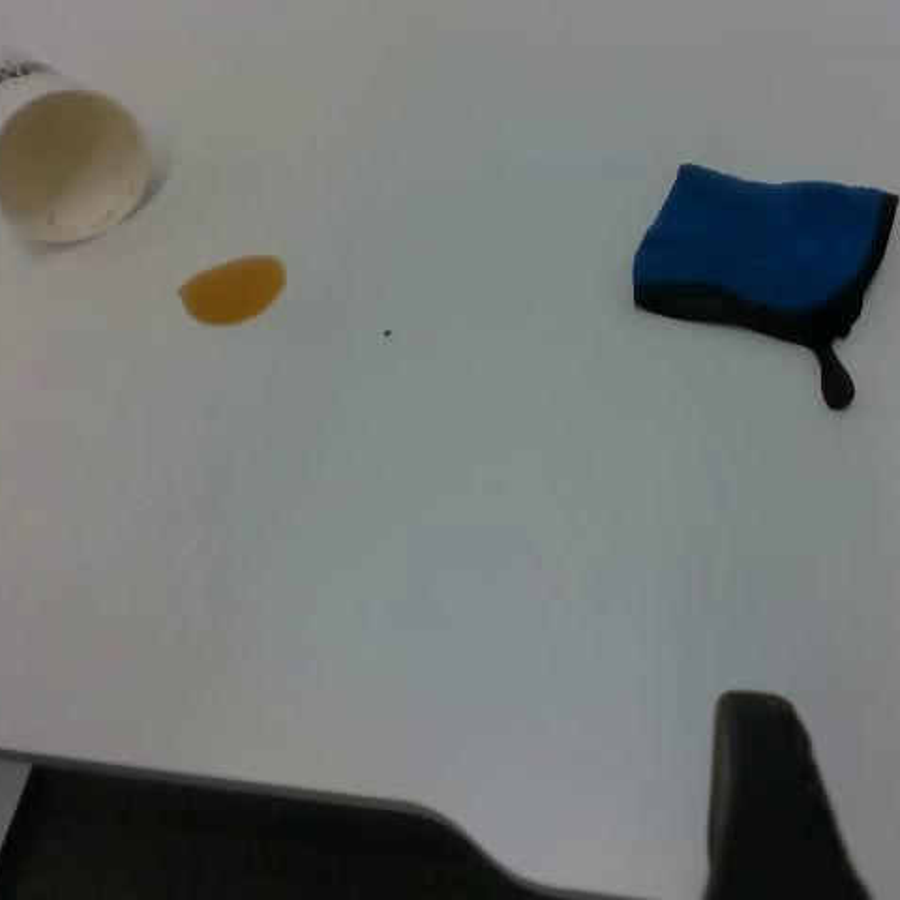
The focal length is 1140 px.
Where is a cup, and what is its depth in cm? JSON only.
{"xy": [59, 150], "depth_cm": 62.1}
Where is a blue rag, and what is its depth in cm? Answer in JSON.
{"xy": [779, 261], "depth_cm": 59.2}
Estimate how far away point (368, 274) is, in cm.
62.7
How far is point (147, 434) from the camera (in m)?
0.581
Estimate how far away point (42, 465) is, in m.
0.576
